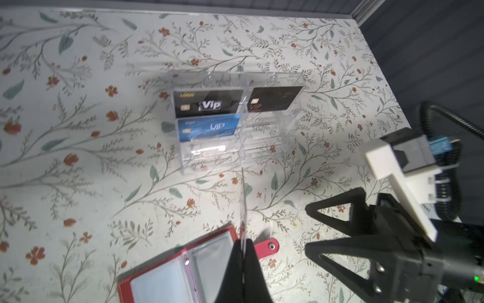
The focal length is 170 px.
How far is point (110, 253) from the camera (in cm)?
21.5
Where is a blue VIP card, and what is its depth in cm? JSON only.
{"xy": [210, 126], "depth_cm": 24.4}
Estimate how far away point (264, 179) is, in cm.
30.9
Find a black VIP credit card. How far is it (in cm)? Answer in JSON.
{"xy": [274, 98], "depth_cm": 26.2}
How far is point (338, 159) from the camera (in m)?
0.378
